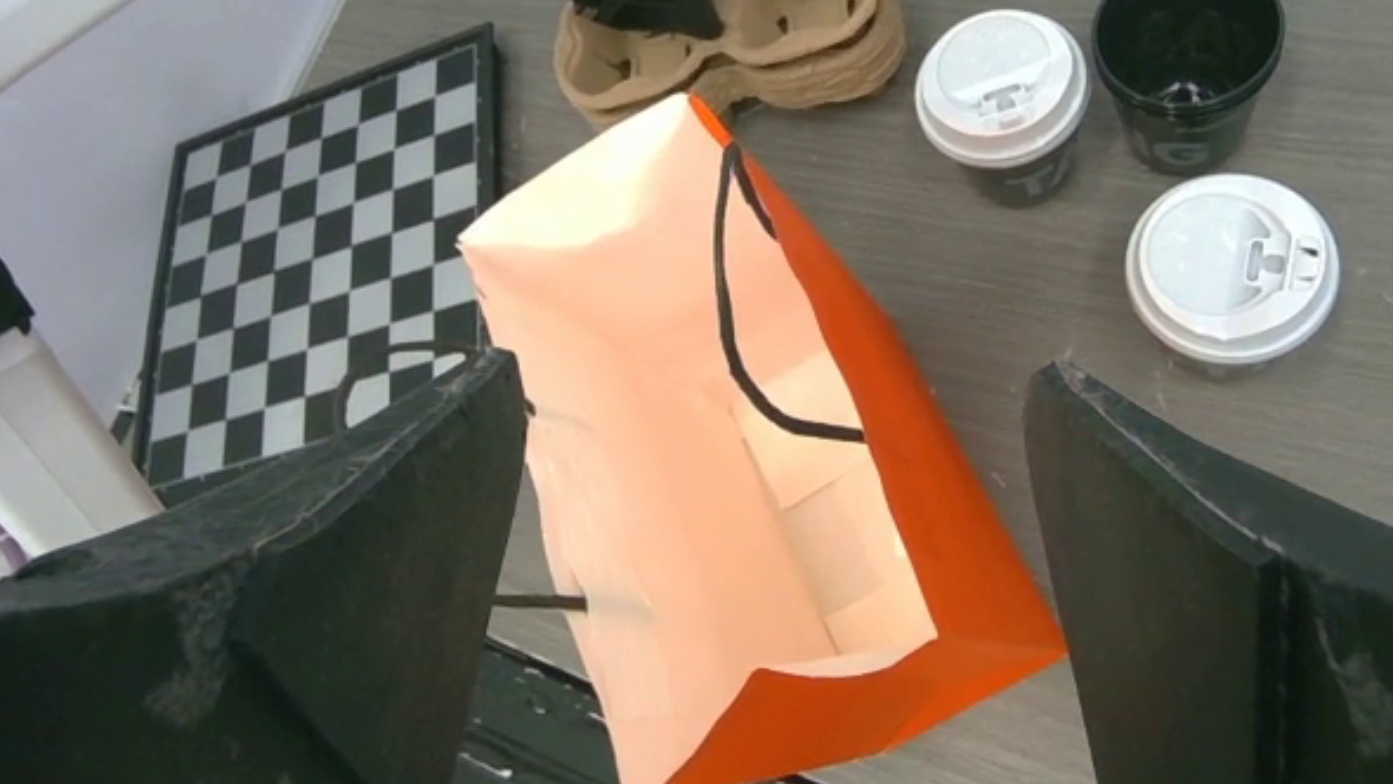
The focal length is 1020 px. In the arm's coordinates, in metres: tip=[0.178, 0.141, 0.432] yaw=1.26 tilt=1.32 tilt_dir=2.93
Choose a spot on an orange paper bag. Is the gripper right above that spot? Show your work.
Orange paper bag: at (801, 530)
Spot straight below the gripper: (1065, 624)
Error right in the image ~ -0.140 m
Error up in the image ~ 0.054 m
Image right, in the arm's axes = (cos(yaw), sin(yaw)) = (cos(1.26), sin(1.26)) = (0.306, 0.952)
Image up, in the arm's axes = (-sin(yaw), cos(yaw)) = (-0.952, 0.306)
Move = error right * image right + error up * image up = -0.140 * (0.306, 0.952) + 0.054 * (-0.952, 0.306) = (-0.094, -0.117) m
New position = tip + move = (0.178, 0.141) + (-0.094, -0.117) = (0.084, 0.024) m
Distance to move = sqrt((-0.094)**2 + (-0.117)**2) = 0.150 m
Lined up (within 0.02 m)? 0.150 >= 0.02, so no
